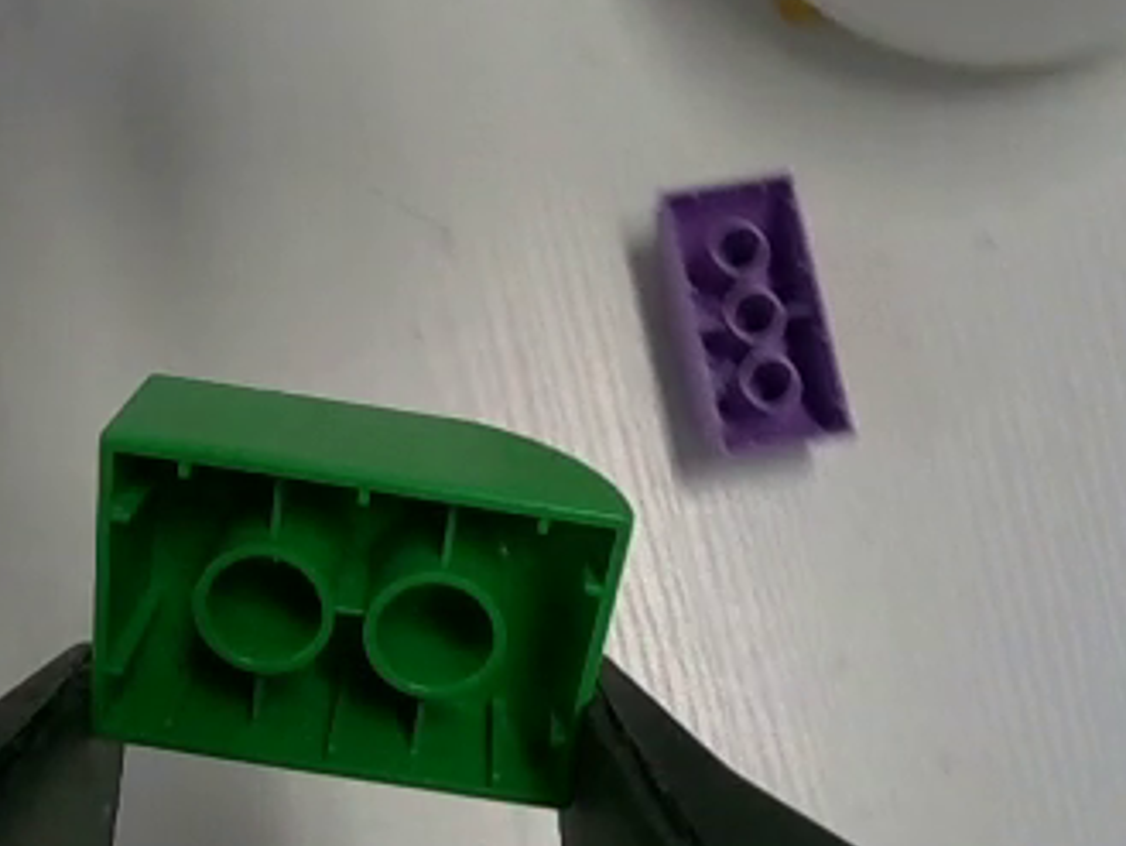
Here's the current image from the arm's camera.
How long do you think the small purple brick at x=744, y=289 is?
Approx. 6.1cm
